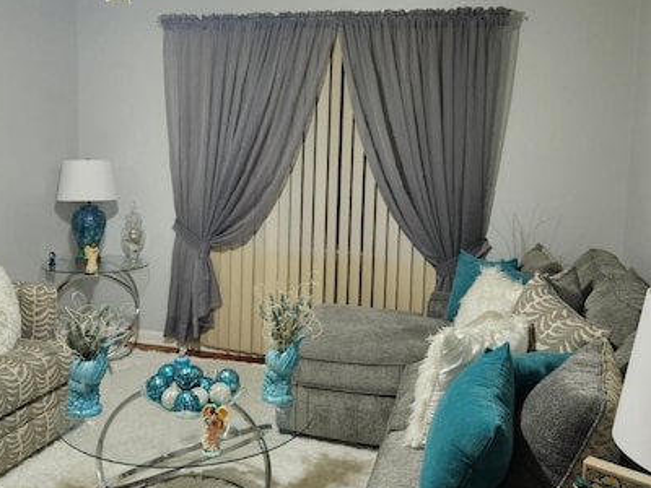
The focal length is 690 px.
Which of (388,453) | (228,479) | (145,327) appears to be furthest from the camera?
(145,327)

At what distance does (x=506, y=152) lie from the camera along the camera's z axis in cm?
416

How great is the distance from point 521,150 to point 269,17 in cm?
177

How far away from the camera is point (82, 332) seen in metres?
2.43

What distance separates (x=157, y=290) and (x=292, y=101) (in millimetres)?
1666

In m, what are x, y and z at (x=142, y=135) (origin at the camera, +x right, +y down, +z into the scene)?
(-1.27, -0.75, 4.68)

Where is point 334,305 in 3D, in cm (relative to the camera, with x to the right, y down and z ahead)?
(5, 35, 403)

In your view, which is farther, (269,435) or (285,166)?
(285,166)

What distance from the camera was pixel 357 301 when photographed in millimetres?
4446

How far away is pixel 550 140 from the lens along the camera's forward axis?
410 centimetres

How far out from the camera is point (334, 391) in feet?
10.8

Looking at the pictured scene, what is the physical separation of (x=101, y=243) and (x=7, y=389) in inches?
70.8

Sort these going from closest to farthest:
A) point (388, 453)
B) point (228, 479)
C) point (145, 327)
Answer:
1. point (388, 453)
2. point (228, 479)
3. point (145, 327)

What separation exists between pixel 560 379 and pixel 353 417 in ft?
5.23

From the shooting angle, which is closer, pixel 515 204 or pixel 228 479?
pixel 228 479

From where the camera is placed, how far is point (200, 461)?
2.39 meters

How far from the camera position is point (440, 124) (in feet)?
13.4

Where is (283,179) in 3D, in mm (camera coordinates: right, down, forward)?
(-271, -421, 4435)

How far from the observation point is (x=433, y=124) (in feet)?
13.4

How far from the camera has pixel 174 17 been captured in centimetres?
437

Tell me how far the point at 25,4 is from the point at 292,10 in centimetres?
166

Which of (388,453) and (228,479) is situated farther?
(228,479)

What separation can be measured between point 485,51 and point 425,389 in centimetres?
235
